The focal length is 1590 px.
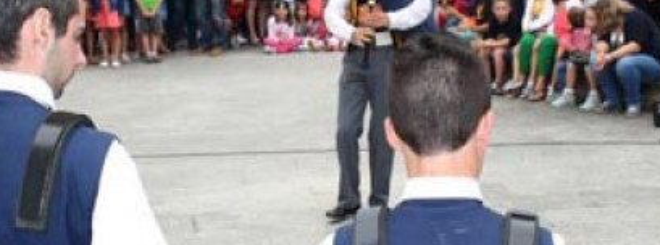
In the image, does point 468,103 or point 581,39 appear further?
point 581,39

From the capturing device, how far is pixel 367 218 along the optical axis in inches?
111

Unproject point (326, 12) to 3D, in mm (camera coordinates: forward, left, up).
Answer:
(8409, 17, 585)

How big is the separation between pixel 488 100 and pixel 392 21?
5099 mm

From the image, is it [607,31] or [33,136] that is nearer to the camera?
[33,136]

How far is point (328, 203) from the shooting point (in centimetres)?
908

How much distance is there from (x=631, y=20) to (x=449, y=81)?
31.5 ft

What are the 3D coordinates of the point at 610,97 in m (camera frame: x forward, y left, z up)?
(12.17, -2.14, 0.19)

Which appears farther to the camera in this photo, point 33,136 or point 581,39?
point 581,39

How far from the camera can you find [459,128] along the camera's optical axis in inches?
113

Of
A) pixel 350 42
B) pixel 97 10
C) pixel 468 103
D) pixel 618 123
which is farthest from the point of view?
pixel 97 10

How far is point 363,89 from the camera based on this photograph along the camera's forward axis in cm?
821

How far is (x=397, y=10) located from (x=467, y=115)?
17.3ft

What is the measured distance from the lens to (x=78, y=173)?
2.99 meters

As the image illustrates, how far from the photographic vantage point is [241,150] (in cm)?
1098

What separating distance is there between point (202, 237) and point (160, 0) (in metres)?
7.64

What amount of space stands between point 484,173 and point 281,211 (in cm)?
168

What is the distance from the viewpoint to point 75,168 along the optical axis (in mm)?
2987

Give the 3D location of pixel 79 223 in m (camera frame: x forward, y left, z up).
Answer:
(3.00, 0.47, -0.19)

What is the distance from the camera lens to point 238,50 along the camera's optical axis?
1674 centimetres

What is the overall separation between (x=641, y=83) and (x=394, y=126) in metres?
9.42

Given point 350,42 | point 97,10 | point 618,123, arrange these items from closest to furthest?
1. point 350,42
2. point 618,123
3. point 97,10

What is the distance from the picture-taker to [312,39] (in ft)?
54.9
